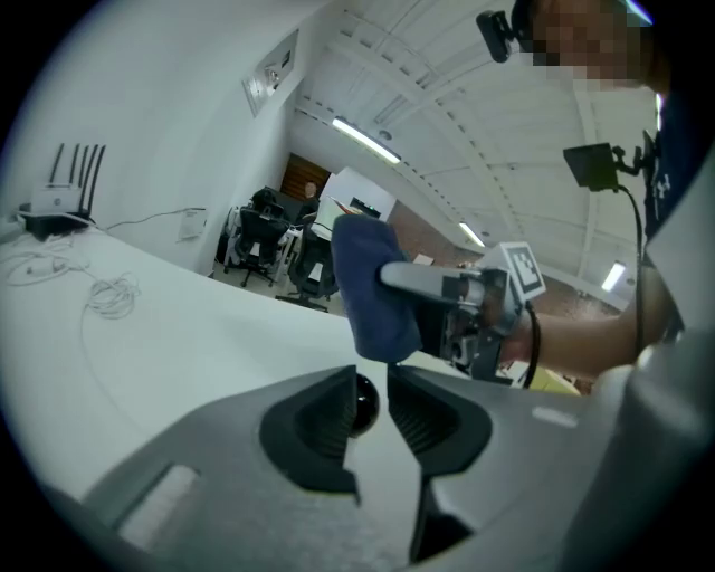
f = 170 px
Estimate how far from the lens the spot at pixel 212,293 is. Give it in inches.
11

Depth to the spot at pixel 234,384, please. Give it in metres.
0.16

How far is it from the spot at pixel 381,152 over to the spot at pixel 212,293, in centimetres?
281

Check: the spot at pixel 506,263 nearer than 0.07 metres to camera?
No.

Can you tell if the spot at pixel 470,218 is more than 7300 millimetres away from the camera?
No.

